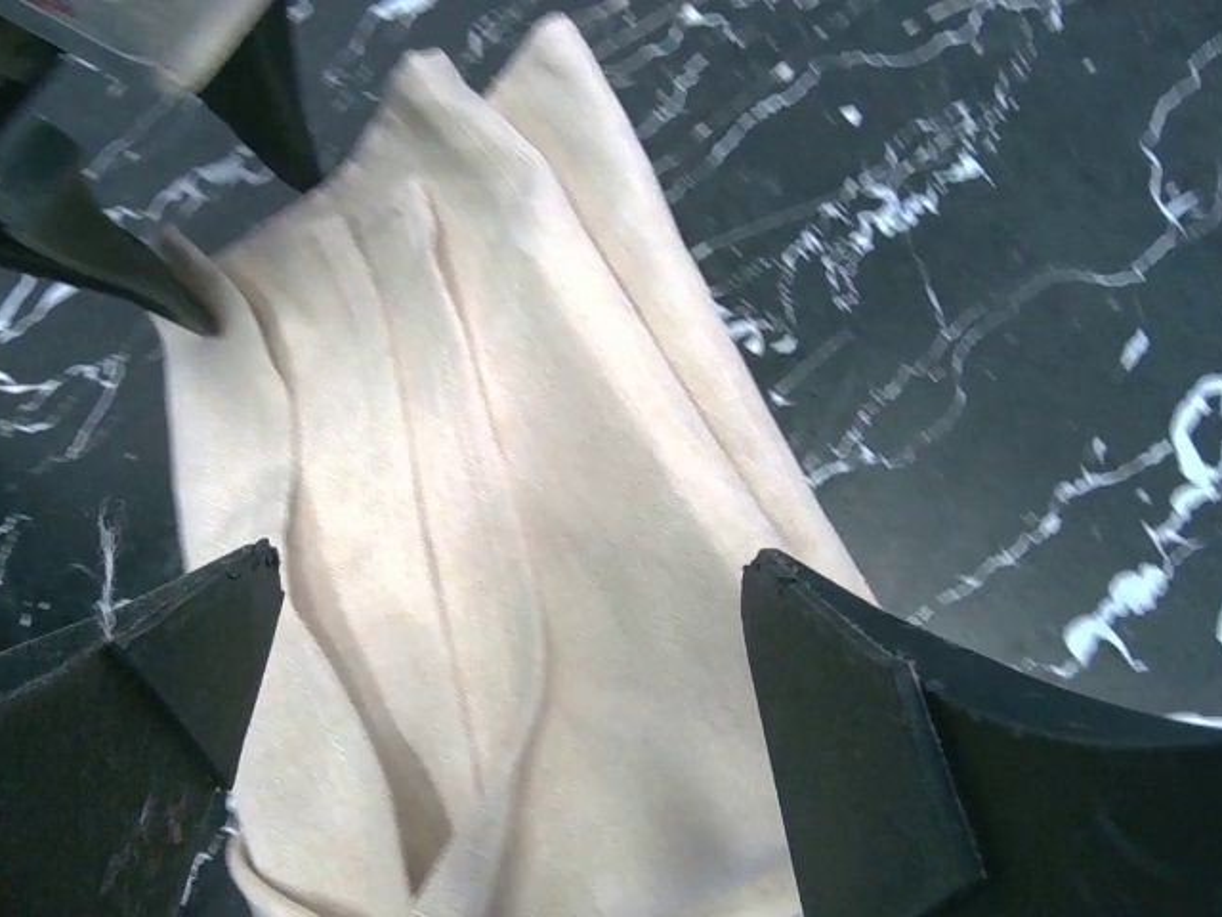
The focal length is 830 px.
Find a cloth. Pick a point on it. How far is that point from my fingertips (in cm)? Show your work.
Where the fingertips would meet: at (503, 565), depth: about 14.9 cm
Cloth: at (470, 415), depth: about 24.1 cm
Forward = object depth - fingertip depth = 24.1 - 14.9 = 9.2 cm
Right of the fingertips: about -1.5 cm
Down from the fingertips: about -3.3 cm
Distance = sqrt(forward^2 + right^2 + down^2) = sqrt(9.2^2 + (-1.5)^2 + (-3.3)^2) = 9.9 cm
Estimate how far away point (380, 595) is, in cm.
23.7
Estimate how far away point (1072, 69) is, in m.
0.231
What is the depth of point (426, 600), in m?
0.233
